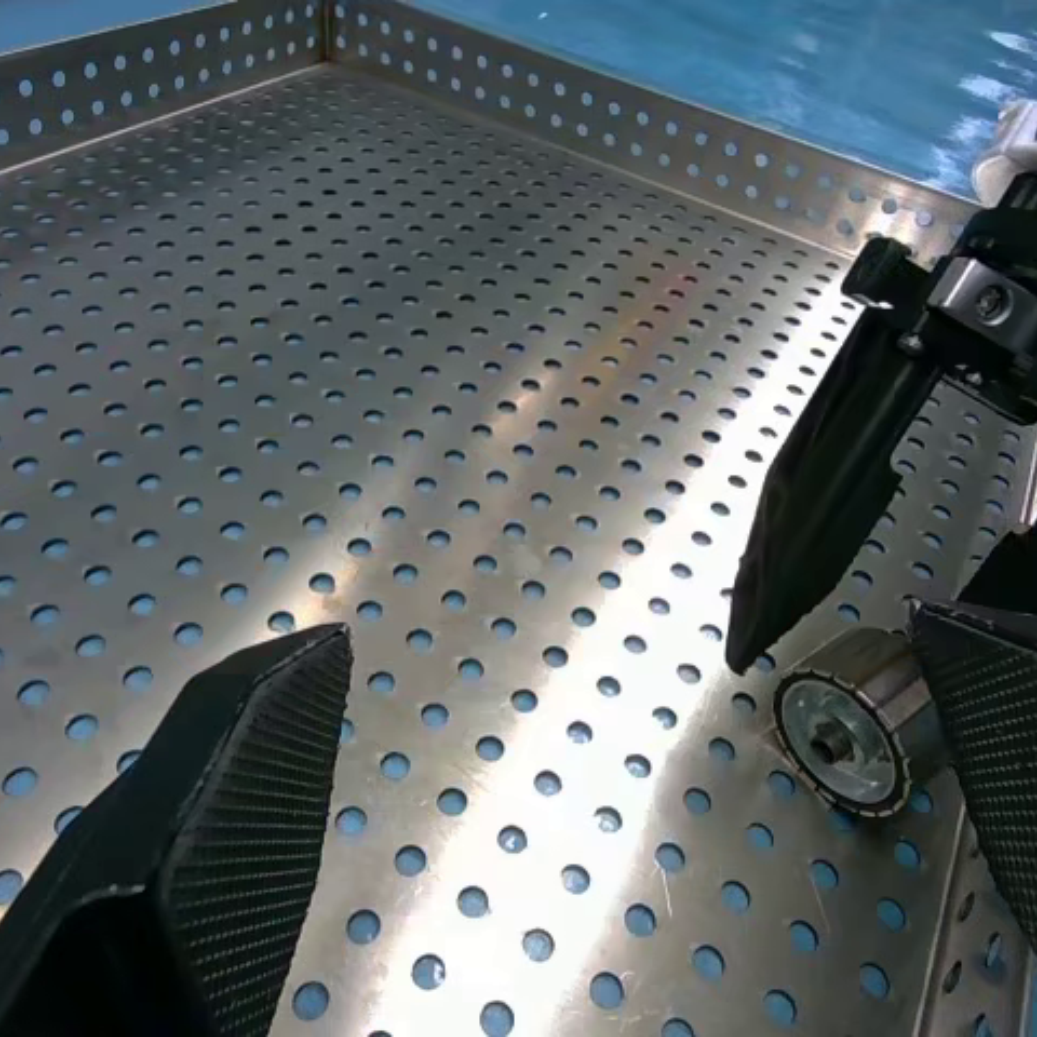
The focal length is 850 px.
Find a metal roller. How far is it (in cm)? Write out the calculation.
Location: (858, 724)
Opposite edges: (825, 645), (892, 813)
Span in the image = sqrt((892 - 825)**2 + (813 - 645)**2) = 181 px
True span ~ 4.5 cm
Depth = focal length * true span / span in the image = 850 * 4.5 / 181 = 21.1 cm
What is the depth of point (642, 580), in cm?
27.1
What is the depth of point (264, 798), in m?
0.076
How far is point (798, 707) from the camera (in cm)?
22.5
